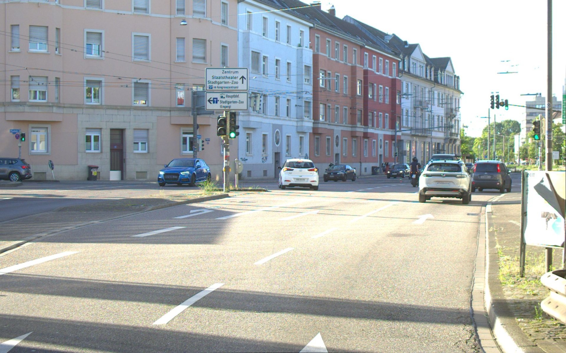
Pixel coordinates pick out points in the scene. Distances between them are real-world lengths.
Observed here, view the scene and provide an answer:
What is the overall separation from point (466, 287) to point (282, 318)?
3385 mm

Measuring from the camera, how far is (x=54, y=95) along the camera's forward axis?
224 feet

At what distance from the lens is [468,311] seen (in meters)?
10.1

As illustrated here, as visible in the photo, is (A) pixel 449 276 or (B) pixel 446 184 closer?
(A) pixel 449 276

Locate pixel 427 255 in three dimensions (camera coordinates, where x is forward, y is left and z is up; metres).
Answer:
(15.93, -2.30, -1.29)

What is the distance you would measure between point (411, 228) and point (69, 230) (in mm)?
7262

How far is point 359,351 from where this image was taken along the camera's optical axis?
25.9 feet

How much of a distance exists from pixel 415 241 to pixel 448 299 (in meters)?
7.53

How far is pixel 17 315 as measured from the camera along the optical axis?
9668 millimetres

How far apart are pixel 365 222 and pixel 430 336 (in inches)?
595

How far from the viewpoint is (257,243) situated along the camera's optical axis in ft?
57.4

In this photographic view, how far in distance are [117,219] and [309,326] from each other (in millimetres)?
14589

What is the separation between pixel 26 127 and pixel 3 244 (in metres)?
51.7

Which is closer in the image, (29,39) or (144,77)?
(29,39)

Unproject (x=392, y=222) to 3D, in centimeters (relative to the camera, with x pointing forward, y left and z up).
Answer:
(2394, -264, -117)

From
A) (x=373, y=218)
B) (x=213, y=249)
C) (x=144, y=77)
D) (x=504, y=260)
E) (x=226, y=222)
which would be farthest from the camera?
(x=144, y=77)

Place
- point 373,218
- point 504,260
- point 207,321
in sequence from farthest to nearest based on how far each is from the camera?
point 373,218, point 504,260, point 207,321

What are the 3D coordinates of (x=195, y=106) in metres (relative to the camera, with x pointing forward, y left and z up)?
(74.49, 6.30, 4.90)

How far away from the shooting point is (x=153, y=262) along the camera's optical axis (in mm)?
14245

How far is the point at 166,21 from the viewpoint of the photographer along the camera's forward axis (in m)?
73.8

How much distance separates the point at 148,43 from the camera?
7324 centimetres

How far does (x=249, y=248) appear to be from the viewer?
16.5 m

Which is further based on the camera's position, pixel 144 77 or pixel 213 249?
pixel 144 77
